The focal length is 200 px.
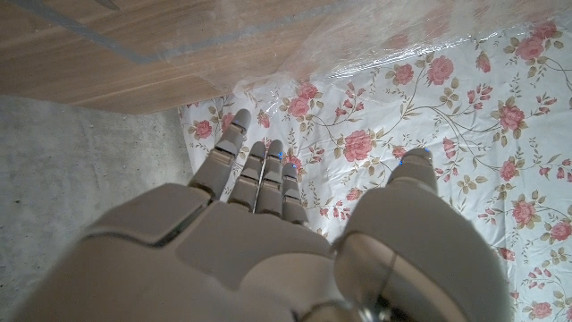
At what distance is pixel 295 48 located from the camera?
0.355 metres

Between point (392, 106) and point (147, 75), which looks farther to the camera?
point (392, 106)

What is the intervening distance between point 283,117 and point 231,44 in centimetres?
30.4

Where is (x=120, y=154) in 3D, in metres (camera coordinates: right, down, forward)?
(-0.418, -0.031, 0.490)

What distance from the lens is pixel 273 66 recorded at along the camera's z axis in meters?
0.412

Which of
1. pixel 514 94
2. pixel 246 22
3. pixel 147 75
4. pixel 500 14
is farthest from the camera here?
pixel 514 94

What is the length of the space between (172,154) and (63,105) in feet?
1.007

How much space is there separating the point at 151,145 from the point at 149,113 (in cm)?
9.0

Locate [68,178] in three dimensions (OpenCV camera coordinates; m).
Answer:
(-0.418, 0.018, 0.375)

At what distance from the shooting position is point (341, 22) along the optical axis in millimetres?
299

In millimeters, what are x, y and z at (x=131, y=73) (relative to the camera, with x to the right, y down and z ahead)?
(-258, -142, 324)

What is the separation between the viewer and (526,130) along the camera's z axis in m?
0.523

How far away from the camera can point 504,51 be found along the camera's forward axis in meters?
0.507

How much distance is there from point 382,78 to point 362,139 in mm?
160

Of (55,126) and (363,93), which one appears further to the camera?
(363,93)

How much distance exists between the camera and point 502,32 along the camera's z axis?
50.0cm

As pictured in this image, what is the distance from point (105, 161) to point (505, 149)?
998mm

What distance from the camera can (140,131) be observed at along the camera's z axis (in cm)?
56.3

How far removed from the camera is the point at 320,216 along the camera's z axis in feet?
2.002

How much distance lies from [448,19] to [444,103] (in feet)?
0.752

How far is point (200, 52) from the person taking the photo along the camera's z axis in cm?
30.4

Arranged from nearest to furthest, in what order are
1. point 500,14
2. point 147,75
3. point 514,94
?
1. point 147,75
2. point 500,14
3. point 514,94

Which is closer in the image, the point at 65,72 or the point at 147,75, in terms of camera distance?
the point at 65,72
